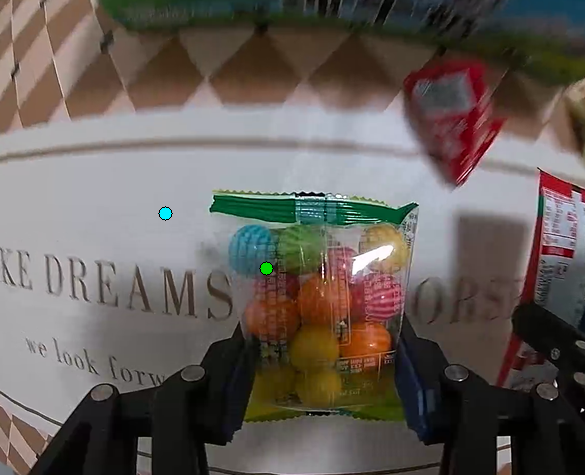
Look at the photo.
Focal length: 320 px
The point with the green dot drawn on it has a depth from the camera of 9.3 cm.
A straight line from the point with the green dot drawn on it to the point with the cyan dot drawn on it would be 10.5 cm long.
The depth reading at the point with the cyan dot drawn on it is 17.2 cm.
